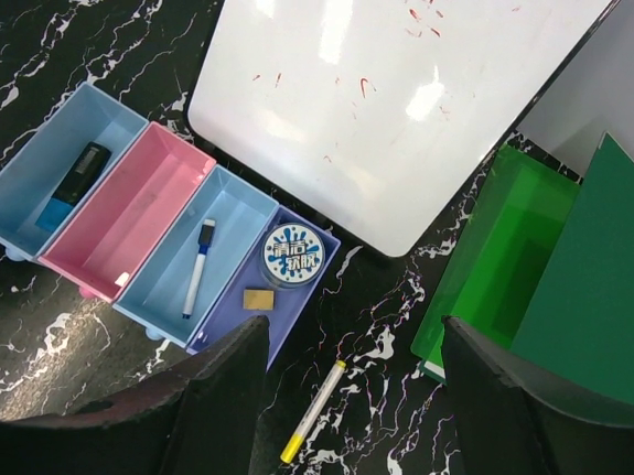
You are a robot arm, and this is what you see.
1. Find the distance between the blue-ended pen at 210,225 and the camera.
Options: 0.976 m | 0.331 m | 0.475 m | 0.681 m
0.475 m
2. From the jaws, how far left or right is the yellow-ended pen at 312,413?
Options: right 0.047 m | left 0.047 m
left 0.047 m
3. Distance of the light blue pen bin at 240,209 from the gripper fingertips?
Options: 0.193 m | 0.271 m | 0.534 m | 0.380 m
0.380 m
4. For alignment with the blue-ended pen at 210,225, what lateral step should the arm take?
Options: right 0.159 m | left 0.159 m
left 0.159 m
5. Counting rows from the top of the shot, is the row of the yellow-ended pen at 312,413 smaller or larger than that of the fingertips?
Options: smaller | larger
larger
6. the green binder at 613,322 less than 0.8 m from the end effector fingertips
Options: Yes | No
Yes
